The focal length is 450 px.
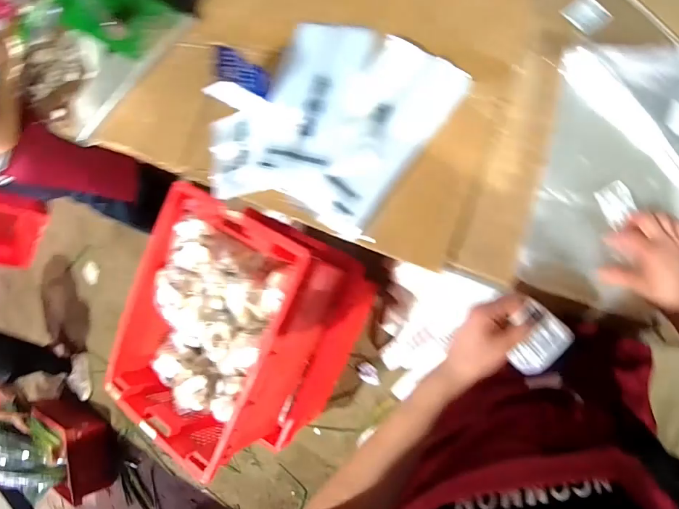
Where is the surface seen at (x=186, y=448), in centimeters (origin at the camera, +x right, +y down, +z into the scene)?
(-39.2, 48.8, 100.0)

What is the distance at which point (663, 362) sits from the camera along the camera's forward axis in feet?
3.613

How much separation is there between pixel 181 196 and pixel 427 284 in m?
0.714

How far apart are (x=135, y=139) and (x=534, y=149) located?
0.751 m

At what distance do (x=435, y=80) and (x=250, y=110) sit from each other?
0.316 meters

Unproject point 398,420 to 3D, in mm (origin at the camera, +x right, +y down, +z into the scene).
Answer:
(55, 163, 412)

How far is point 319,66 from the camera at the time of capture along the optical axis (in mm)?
654

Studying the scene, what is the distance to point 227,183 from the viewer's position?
0.716 m

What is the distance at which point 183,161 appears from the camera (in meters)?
0.787

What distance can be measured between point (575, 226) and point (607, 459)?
0.329m

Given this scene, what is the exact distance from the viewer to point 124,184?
139.3 centimetres

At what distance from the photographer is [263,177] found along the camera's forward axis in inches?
26.86

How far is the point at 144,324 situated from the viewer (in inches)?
44.69

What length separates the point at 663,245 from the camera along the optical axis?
0.444 metres

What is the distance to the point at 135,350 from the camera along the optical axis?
1.152 metres

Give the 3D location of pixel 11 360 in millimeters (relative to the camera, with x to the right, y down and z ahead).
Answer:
(-1622, 533, 1710)
